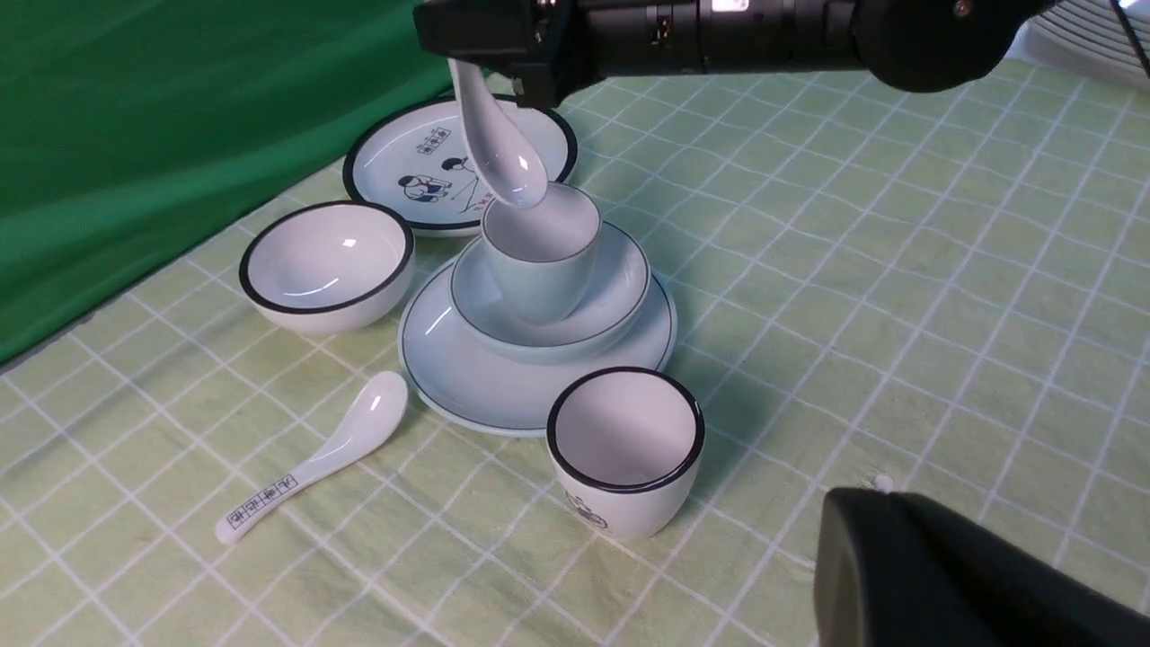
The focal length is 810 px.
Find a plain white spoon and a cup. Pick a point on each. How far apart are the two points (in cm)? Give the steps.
Plain white spoon: at (508, 164), depth ≈ 46.5 cm
Cup: at (624, 420), depth ≈ 42.9 cm
Difference across the image ≈ 15.7 cm
Depth difference = 46.5 - 42.9 = 3.6 cm
Total distance = sqrt(difference across the image^2 + depth difference^2) = sqrt(15.7^2 + 3.6^2) = 16.1 cm
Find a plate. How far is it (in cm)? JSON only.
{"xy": [409, 172], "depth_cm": 67.6}
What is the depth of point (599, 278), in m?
0.53
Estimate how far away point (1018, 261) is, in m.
0.57
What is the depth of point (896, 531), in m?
0.10
